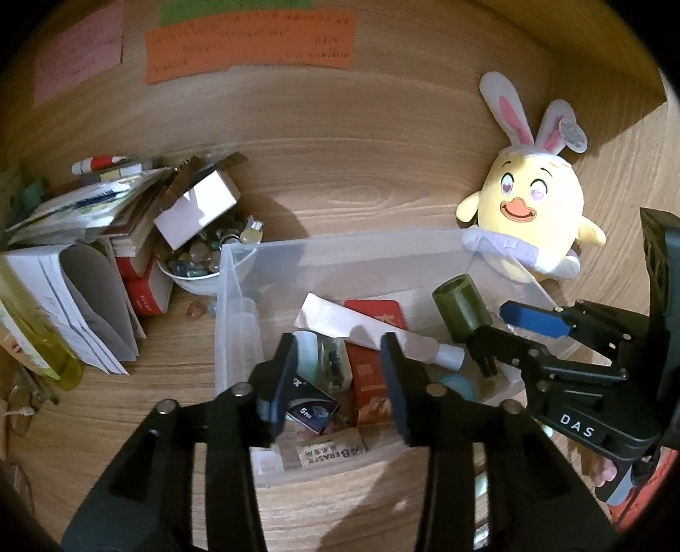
Question: Please report the distance between the lens and the blue Max box @ (312, 407).
(A) 0.248 metres
(B) 0.152 metres
Answer: (B)

Question: Please report the distance between the lens and the olive green bottle @ (460, 309).
(A) 0.058 metres
(B) 0.202 metres
(C) 0.377 metres
(D) 0.108 metres
Answer: (B)

Question: Please report the distance between the lens and the yellow bunny-eared plush @ (531, 212).
(A) 0.078 metres
(B) 0.135 metres
(C) 0.235 metres
(D) 0.407 metres
Answer: (C)

